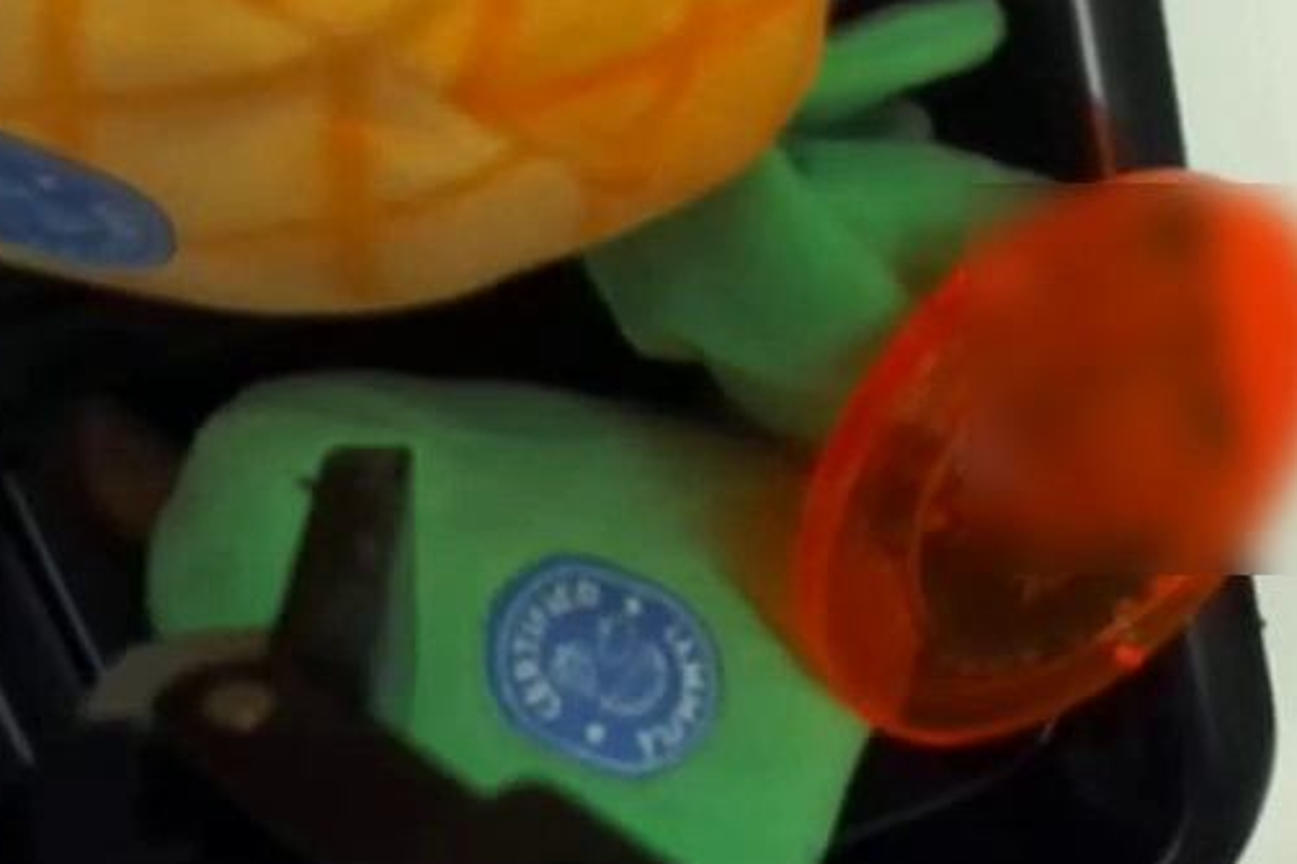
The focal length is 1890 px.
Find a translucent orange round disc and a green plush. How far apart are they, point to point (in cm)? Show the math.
Translucent orange round disc: pixel (1071, 434), depth ≈ 18.8 cm
Green plush: pixel (602, 684), depth ≈ 18.2 cm
Difference in the image plane ≈ 5.2 cm
Depth difference = 18.8 - 18.2 = 0.6 cm
Total distance = sqrt(difference in the image plane^2 + depth difference^2) = sqrt(5.2^2 + 0.6^2) = 5.2 cm
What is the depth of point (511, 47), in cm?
12.3
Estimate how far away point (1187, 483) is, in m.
0.199
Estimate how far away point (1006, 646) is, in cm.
19.7
